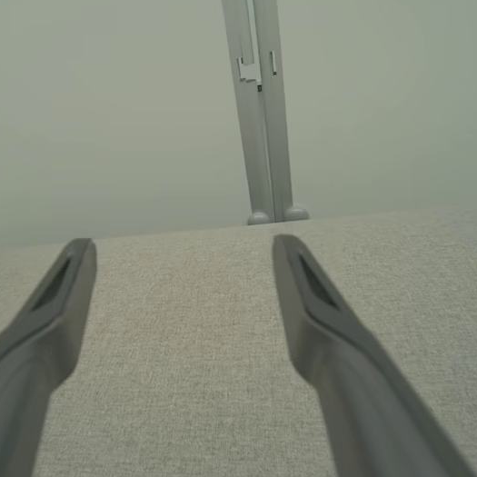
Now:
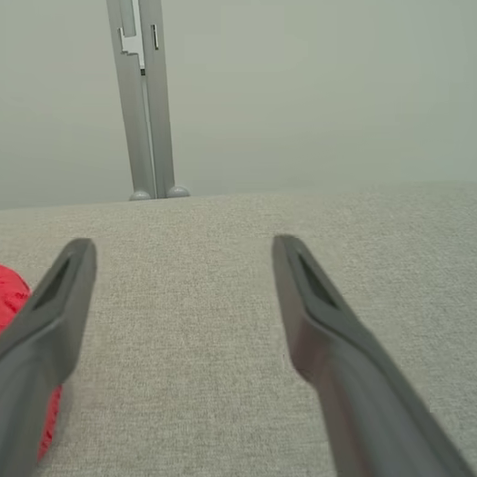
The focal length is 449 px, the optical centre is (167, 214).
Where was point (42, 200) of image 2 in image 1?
[164, 223]
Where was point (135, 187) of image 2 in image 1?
[253, 208]
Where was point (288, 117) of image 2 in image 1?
[415, 131]
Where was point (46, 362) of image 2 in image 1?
on the gripper
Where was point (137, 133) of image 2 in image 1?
[256, 156]
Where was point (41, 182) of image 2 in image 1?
[163, 206]
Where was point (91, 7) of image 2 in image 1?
[210, 41]
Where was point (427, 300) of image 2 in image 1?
out of view
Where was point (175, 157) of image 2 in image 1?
[294, 178]
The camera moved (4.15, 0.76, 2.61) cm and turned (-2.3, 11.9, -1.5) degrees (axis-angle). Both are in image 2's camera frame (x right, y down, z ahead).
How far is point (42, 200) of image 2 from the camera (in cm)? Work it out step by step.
Same point in image 1: (164, 223)
Lens distortion: small
Corrected for the turn = (164, 223) rotated by (2.3, -11.9, 1.5) degrees = (69, 204)
Parallax in x = 69 - 42 = 27 px
Pixels from centre = 69 - 167 = -98 px
Depth = (focal length × move right - pixels from centre × move ahead) / parallax = (449 × 4.15 - (-98) × 2.61) / 27 = (1863.35 - (-255.78)) / 27 = 2119.13 / 27 = 78.5 cm
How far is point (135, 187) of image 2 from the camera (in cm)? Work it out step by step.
Same point in image 1: (253, 208)
Lens distortion: small
Corrected for the turn = (253, 208) rotated by (2.3, -11.9, 1.5) degrees = (159, 191)
Parallax in x = 159 - 135 = 24 px
Pixels from centre = 159 - 167 = -8 px
Depth = (focal length × move right - pixels from centre × move ahead) / parallax = (449 × 4.15 - (-8) × 2.61) / 24 = (1863.35 - (-20.88)) / 24 = 1884.23 / 24 = 78.5 cm
